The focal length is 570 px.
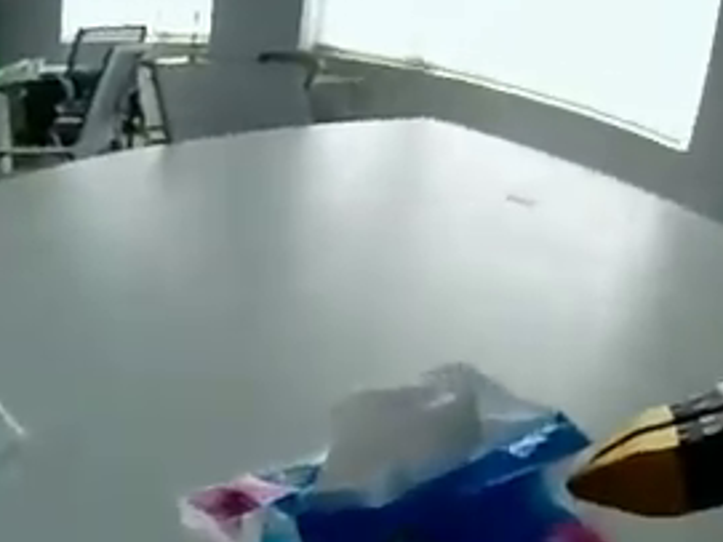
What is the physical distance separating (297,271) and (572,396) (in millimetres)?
274

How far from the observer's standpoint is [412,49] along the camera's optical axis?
2.44m

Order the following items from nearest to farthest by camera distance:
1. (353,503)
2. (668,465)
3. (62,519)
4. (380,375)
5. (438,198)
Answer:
(353,503)
(668,465)
(62,519)
(380,375)
(438,198)

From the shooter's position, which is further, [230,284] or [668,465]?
[230,284]

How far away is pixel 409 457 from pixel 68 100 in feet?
10.06

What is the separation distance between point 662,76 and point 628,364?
178.9cm

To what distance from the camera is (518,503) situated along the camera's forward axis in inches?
5.79

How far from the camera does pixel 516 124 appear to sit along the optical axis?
2162 millimetres

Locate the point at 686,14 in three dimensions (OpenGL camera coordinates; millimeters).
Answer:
(1149, 980, -1652)

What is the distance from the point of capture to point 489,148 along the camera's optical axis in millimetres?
1155

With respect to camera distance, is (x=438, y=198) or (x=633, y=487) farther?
(x=438, y=198)

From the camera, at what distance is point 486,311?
506 mm

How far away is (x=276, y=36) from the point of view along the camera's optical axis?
2747 mm

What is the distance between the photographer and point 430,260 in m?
0.59

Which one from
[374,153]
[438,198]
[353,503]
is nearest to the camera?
[353,503]

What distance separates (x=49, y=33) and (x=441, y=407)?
16.046ft

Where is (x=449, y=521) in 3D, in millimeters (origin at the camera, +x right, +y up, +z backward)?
(23, -64, -134)

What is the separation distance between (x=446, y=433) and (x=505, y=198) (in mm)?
728

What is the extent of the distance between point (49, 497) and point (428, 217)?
1.792 ft

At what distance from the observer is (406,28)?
2.43 m

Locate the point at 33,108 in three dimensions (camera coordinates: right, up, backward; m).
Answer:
(-1.849, 1.014, -2.780)

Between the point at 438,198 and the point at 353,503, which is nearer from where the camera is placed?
the point at 353,503

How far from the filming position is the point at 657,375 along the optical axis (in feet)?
1.47
